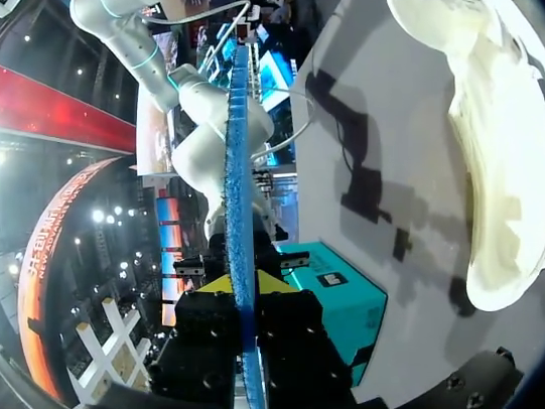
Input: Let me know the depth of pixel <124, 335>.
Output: 379.9 cm
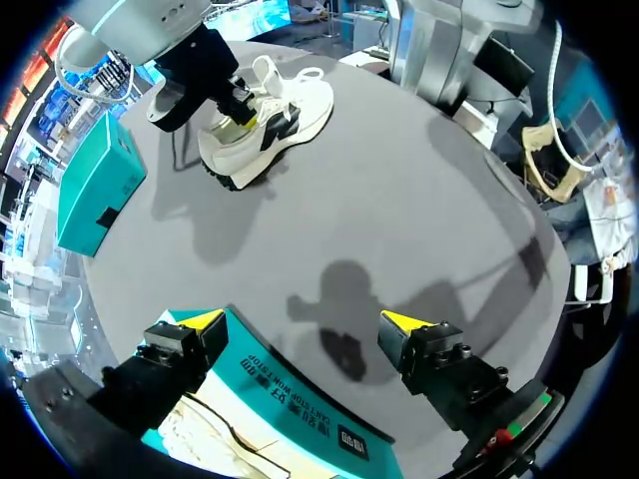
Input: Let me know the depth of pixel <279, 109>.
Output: 28.7 cm
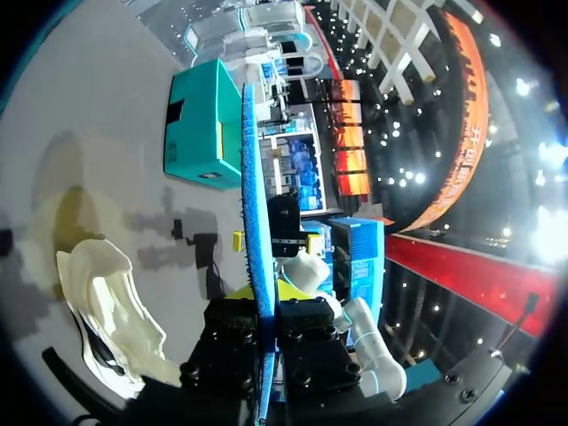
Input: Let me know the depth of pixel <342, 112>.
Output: 599.1 cm
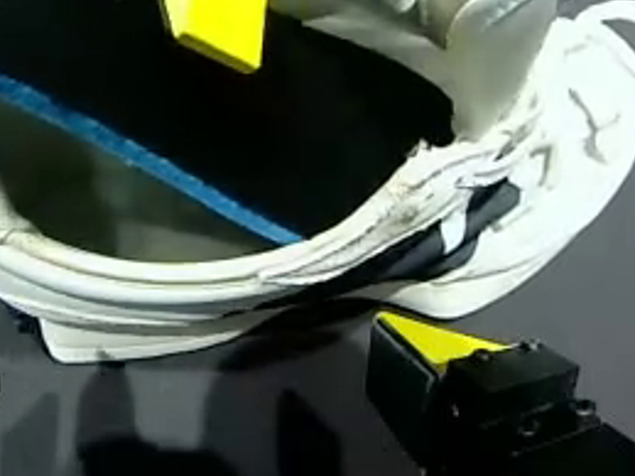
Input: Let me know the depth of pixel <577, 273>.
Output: 22.8 cm
